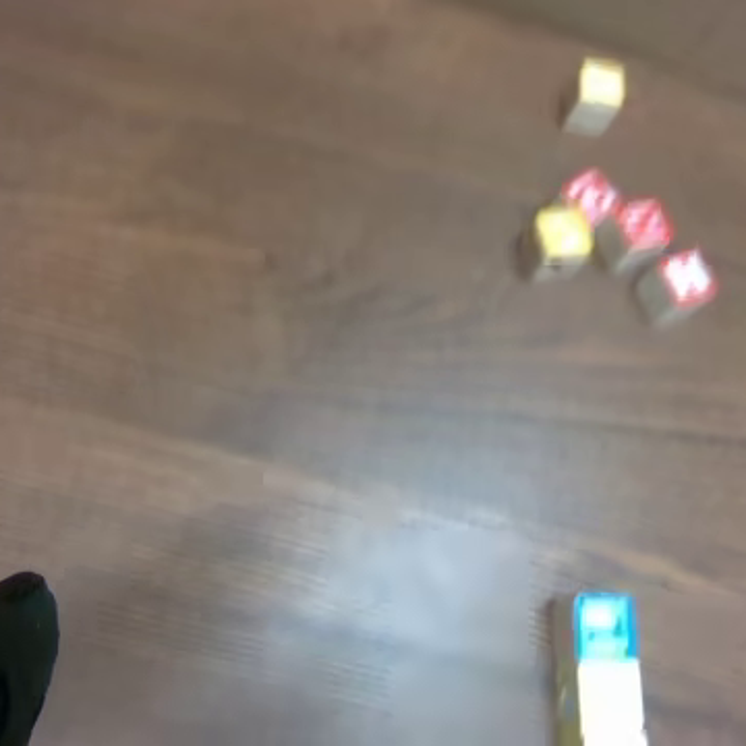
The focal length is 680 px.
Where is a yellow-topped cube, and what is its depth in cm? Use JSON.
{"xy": [595, 100], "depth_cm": 44.4}
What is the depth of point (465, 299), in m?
0.41
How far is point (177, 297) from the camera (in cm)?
37.4
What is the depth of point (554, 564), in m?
0.36
